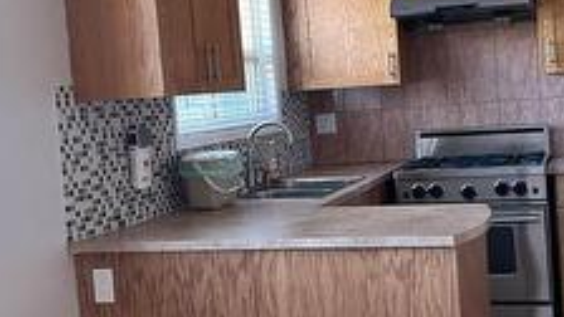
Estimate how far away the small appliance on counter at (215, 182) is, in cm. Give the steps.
Edges: (179, 178), (244, 178)
Real size ≈ 25.5 cm
Size in the image = 244 - 179 = 65 px
Focal length ≈ 840 px
Depth = focal length · real size / size in the image = 840 · 25.5 / 65 = 329.5 cm
